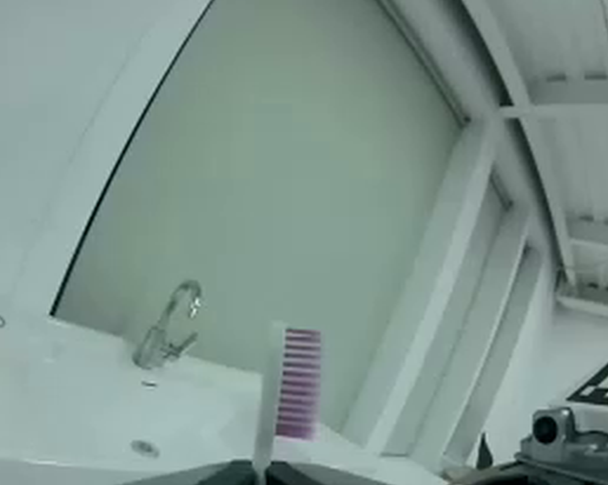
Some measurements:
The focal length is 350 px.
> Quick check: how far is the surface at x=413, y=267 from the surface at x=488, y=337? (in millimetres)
1169
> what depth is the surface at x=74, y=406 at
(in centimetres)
51.3
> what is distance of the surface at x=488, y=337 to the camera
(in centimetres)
259.5
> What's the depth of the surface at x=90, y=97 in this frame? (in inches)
28.2
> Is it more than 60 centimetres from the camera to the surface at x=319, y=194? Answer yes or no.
yes
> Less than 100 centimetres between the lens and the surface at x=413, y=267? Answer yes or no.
no
